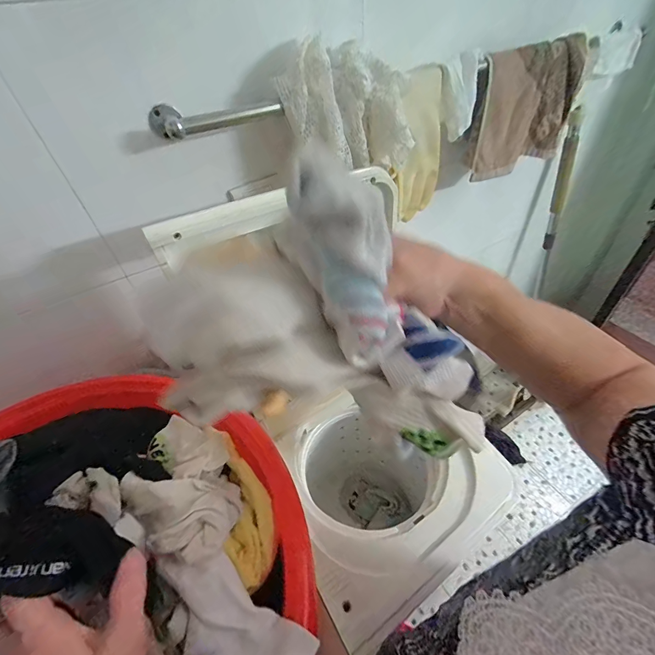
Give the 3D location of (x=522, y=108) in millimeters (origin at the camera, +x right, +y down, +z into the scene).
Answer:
(368, -413, 625)

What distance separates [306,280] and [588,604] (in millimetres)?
251

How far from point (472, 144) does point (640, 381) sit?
0.537 metres

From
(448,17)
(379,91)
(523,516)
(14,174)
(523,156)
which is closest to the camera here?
(379,91)

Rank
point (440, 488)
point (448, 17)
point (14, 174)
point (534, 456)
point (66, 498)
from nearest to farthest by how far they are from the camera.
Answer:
point (66, 498) → point (440, 488) → point (14, 174) → point (448, 17) → point (534, 456)

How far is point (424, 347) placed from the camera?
21.4cm

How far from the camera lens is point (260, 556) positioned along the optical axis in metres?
0.340

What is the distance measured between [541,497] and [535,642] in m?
1.379

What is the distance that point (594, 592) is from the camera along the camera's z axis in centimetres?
19.3

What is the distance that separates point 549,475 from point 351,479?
920mm

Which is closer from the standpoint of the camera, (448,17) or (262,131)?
(262,131)

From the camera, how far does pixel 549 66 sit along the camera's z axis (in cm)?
58.7

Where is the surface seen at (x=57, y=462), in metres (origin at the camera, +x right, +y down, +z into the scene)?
(-0.317, 0.159, 0.389)

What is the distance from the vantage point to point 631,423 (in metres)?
0.244

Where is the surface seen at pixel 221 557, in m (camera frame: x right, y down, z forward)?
(-0.098, 0.213, 0.308)

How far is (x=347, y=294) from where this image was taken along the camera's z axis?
0.192 metres

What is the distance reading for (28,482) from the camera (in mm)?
365

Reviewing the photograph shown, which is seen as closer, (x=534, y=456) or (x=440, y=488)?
(x=440, y=488)

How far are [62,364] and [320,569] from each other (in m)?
0.613

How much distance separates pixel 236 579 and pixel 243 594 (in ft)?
0.044

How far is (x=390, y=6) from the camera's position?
133.0cm

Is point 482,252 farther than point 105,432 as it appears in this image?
Yes

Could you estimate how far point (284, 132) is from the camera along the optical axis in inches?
18.57
